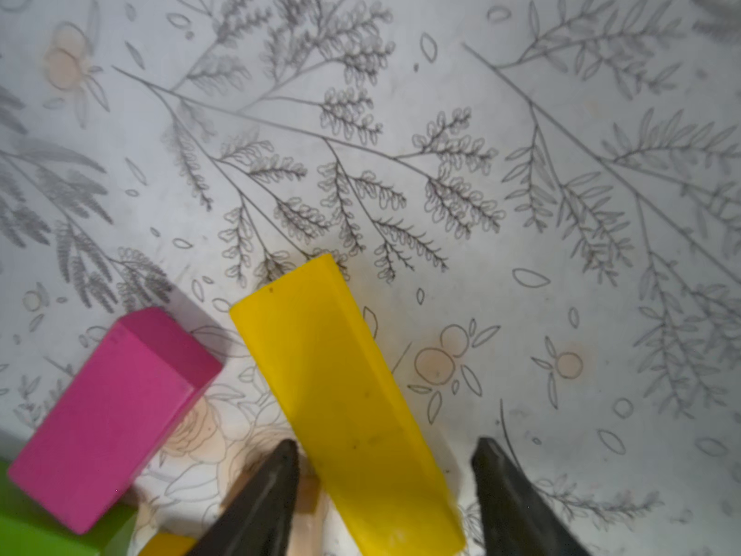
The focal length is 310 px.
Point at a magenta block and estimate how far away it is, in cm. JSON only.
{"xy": [148, 371], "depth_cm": 8.7}
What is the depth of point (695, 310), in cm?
9.5
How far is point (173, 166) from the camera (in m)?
0.09
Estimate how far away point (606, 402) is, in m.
0.10
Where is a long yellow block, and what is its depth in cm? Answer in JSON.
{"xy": [299, 323], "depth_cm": 8.3}
